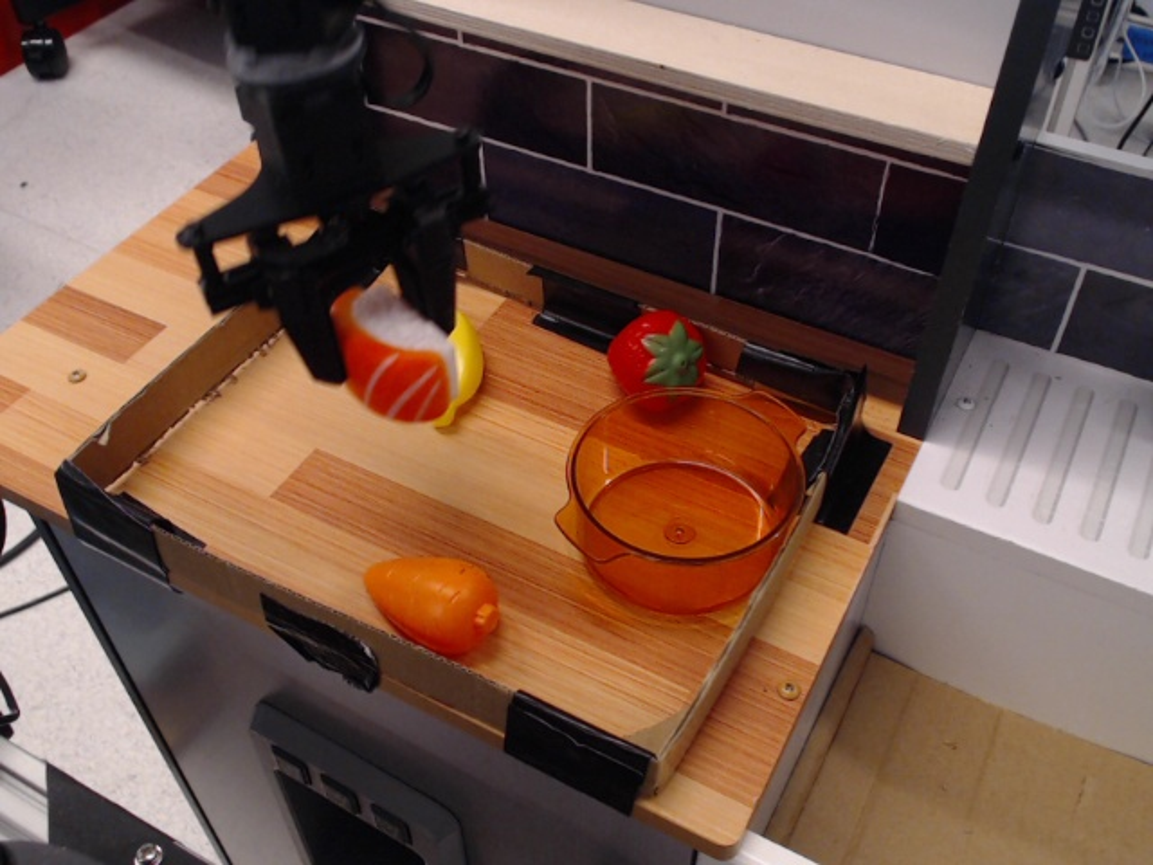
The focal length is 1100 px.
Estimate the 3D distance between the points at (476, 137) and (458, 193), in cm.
2.0
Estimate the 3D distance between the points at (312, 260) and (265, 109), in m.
0.051
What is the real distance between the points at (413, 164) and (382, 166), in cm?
1.2
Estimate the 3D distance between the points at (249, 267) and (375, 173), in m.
0.051
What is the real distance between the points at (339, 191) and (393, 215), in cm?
2.8
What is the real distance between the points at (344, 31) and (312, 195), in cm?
4.9
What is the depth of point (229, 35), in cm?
33.1
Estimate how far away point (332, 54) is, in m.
0.308
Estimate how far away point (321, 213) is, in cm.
33.9
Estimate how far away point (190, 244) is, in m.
0.330
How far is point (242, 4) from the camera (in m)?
0.300
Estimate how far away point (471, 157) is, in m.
0.366
